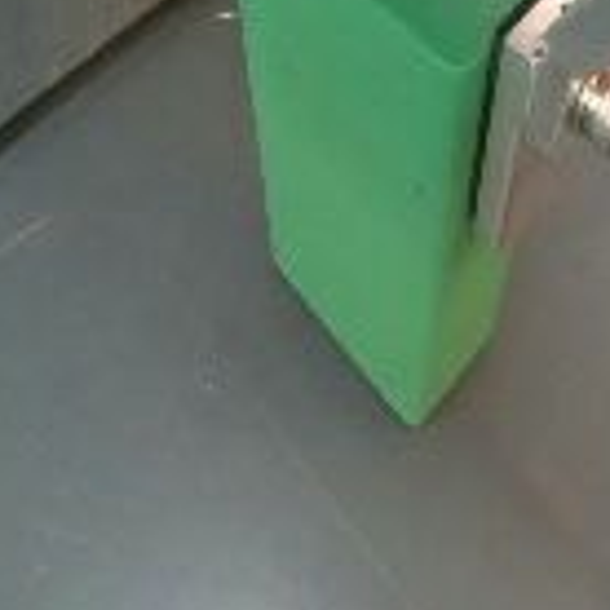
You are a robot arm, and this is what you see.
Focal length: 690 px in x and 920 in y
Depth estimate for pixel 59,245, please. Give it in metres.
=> 0.218
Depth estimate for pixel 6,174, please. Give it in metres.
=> 0.230
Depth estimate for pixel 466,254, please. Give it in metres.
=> 0.144
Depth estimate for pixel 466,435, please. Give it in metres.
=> 0.183
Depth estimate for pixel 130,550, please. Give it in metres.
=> 0.182
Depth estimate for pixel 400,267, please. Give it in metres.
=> 0.146
